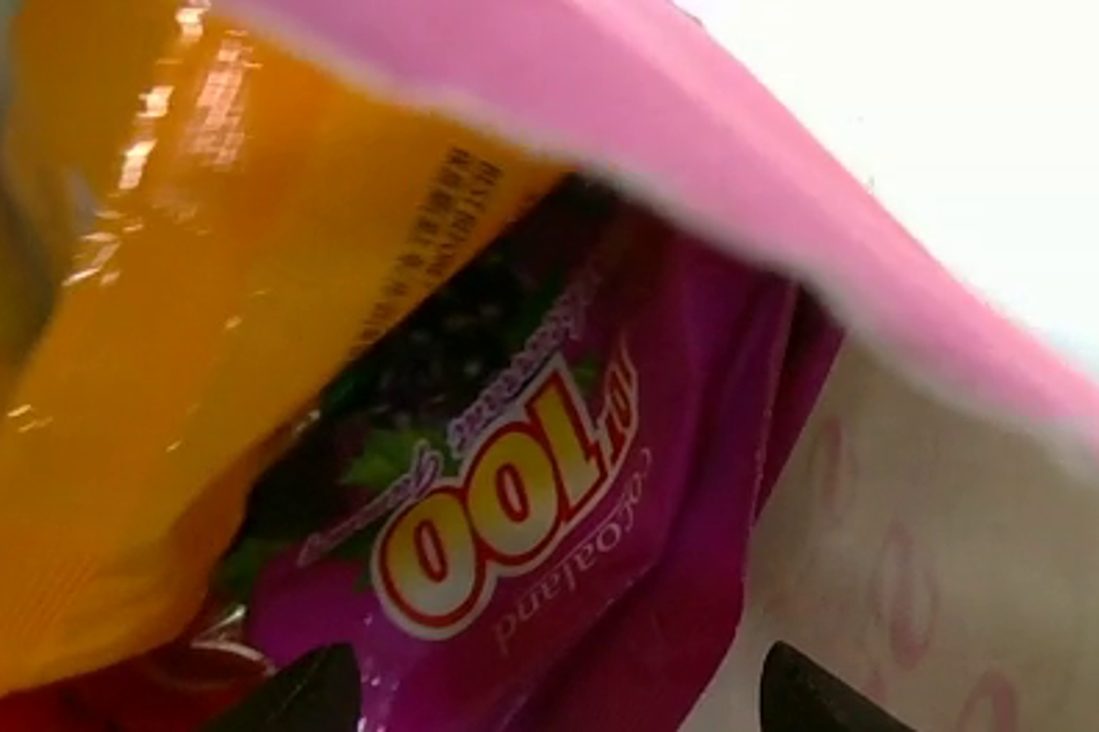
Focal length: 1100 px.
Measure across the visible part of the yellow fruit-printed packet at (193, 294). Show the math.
Real size ≈ 9.5 cm
Edges: (5, 691), (304, 63)
Size in pixels = √((304 − 5)² + (691 − 63)²) = 696 px
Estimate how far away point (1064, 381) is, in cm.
22.7
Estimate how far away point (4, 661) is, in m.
0.151
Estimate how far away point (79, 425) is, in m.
0.140
